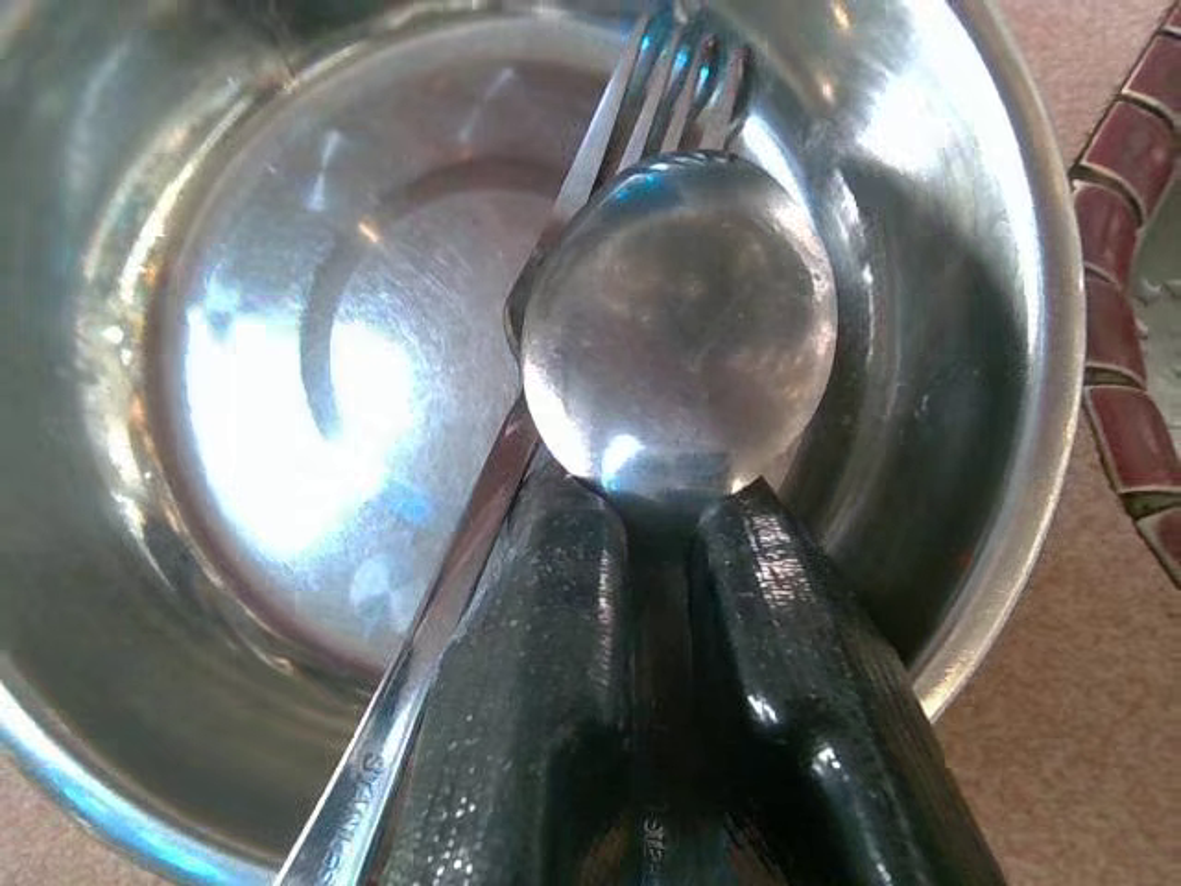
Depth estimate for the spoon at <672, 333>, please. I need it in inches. 3.1 inches
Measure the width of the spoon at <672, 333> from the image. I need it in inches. 1.3 inches
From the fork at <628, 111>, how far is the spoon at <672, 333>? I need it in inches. 2.5 inches
